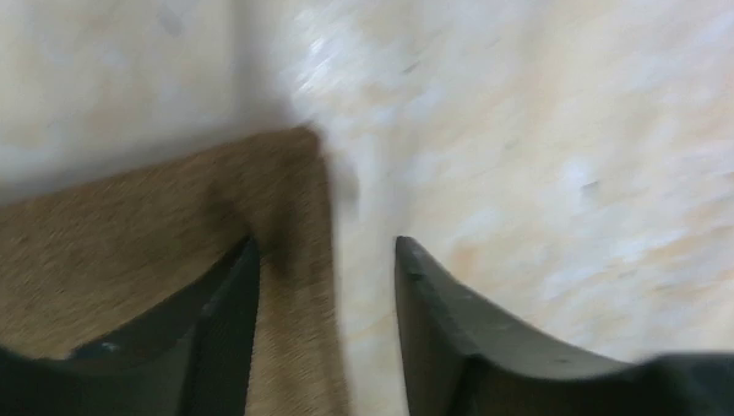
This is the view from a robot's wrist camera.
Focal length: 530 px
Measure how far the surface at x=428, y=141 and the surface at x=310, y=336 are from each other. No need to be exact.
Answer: 7 cm
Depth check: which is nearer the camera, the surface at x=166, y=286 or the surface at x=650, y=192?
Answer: The surface at x=166, y=286
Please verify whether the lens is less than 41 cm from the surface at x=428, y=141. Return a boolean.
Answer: True
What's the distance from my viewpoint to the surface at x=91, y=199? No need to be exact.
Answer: 13 cm
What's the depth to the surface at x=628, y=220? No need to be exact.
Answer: 22 cm
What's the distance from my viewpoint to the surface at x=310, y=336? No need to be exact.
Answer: 18 cm
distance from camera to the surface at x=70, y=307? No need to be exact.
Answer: 14 cm
